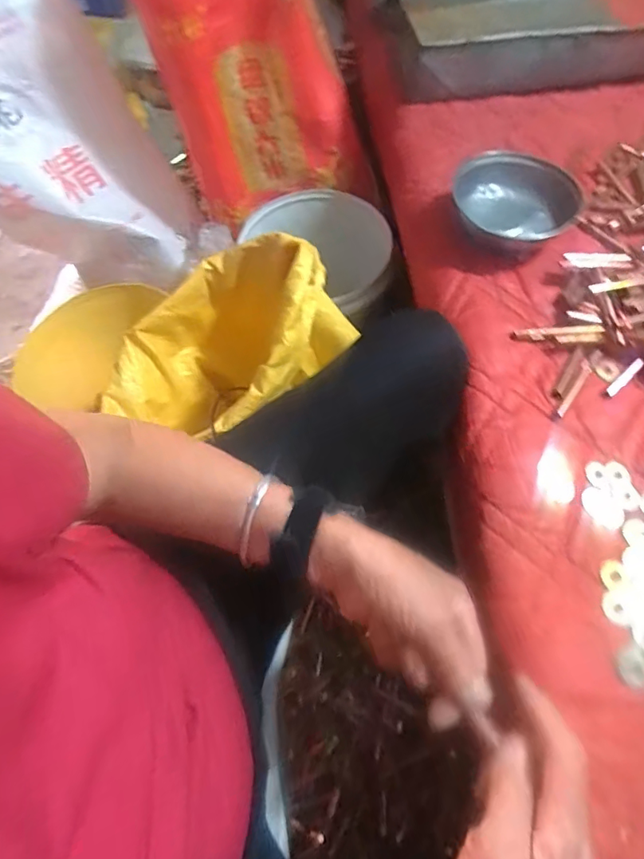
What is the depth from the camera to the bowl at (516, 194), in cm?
57.2
